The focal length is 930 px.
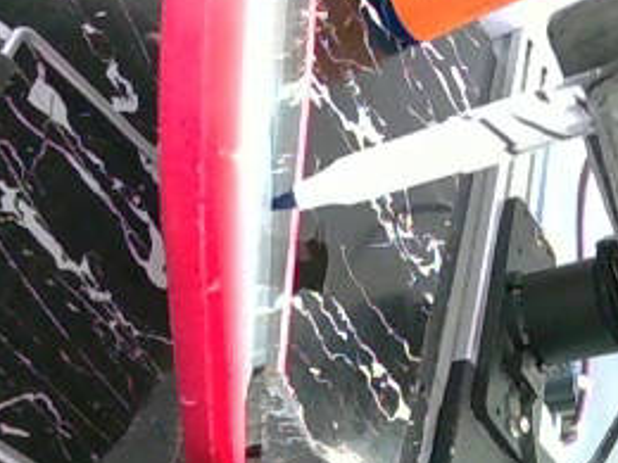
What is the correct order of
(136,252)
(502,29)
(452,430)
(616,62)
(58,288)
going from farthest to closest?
(502,29)
(452,430)
(136,252)
(58,288)
(616,62)

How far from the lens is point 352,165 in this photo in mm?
166

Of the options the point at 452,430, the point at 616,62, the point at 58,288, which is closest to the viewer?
the point at 616,62

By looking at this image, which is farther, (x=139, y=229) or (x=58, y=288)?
(x=139, y=229)

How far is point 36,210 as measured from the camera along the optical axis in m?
0.32

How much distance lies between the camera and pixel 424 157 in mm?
163

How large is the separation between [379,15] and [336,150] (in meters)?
0.13

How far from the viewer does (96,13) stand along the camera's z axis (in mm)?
375

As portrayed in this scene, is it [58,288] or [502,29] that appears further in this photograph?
[502,29]

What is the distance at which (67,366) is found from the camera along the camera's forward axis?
1.020 feet

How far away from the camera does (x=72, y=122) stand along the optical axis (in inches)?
13.66

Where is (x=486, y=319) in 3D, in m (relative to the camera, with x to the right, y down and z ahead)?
(0.108, 0.055, 0.582)

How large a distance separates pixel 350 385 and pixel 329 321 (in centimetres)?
3.3

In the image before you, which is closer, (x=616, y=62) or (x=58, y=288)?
(x=616, y=62)

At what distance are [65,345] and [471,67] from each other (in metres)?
0.47

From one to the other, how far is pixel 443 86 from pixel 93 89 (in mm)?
345

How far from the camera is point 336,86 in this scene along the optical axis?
52.6cm

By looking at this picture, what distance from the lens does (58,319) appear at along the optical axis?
31.3 cm

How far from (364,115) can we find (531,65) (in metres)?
0.33

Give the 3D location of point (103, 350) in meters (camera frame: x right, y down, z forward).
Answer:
(-0.074, 0.043, 0.327)

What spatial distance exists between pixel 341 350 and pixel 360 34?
0.694 feet

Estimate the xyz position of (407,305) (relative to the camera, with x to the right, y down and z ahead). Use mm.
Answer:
(54, 42, 524)

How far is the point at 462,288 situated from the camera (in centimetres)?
59.0
